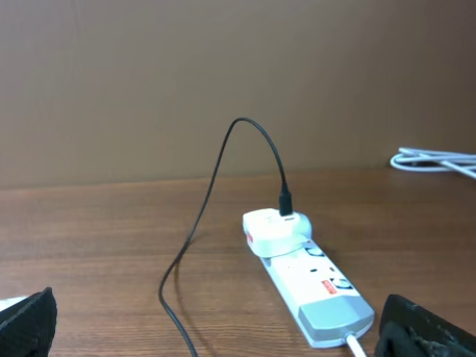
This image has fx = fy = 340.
- end effector tip to the strip distance (cm): 25.0
- distance from fingertips to the adapter (cm): 27.3
